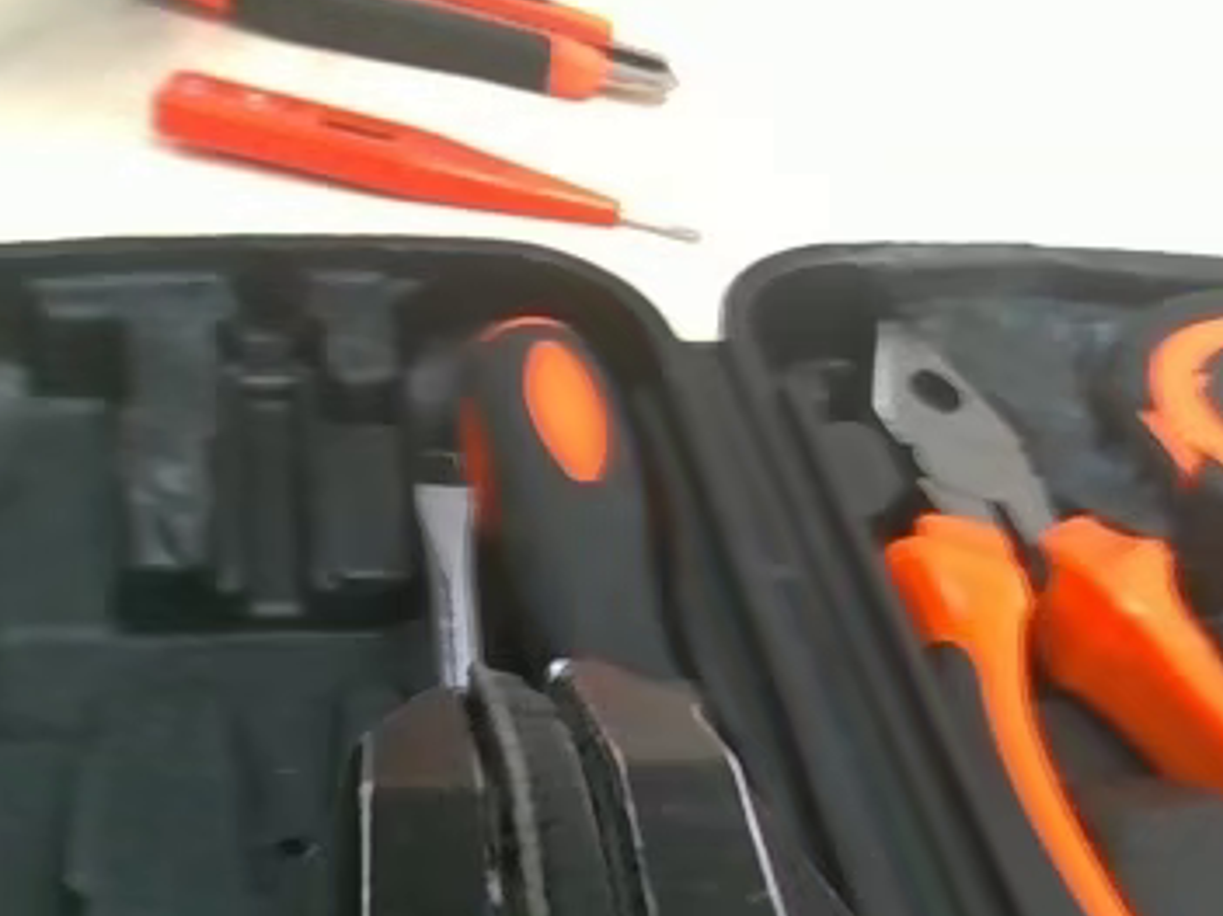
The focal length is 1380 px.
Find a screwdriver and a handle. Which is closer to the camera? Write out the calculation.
Screwdriver: at (210, 113), depth ≈ 30.5 cm
Handle: at (552, 458), depth ≈ 20.2 cm
Comparison: 20.2 < 30.5
Answer: handle
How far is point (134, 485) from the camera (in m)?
0.206
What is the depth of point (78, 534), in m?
0.211
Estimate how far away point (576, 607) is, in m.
0.185
